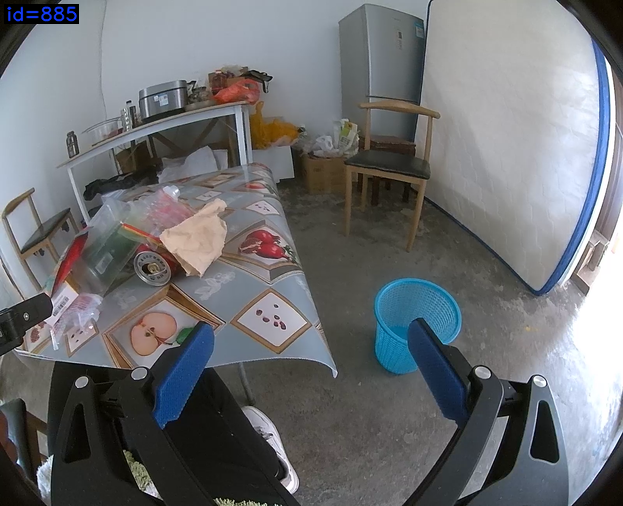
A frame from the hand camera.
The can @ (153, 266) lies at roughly 0.3 m from the camera.
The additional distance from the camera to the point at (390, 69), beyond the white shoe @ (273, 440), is 1.0 m.
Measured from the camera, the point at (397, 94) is 1.5 m away.
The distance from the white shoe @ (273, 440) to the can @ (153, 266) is 0.5 m.
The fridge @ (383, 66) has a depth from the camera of 1.4 m.
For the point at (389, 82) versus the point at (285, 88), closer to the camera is the point at (389, 82).
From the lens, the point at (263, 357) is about 0.2 m away.
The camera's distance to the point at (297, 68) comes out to 1.8 m.
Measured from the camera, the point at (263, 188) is 0.6 m away.
